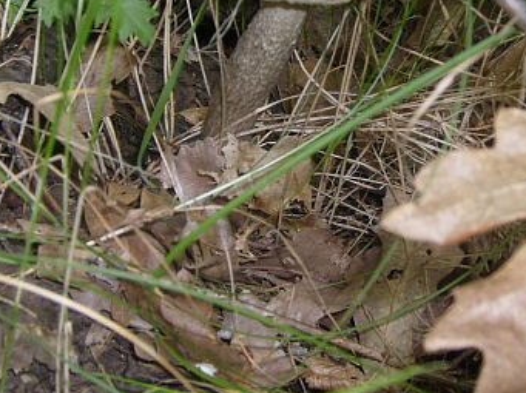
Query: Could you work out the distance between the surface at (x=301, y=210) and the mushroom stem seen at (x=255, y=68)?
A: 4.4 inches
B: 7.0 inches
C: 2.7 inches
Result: C
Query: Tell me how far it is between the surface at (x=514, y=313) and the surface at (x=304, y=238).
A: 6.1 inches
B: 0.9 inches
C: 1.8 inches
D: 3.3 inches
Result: A
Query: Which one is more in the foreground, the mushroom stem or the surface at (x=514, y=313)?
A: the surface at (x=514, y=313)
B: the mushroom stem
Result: A
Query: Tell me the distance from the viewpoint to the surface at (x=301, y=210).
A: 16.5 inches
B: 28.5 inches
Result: A
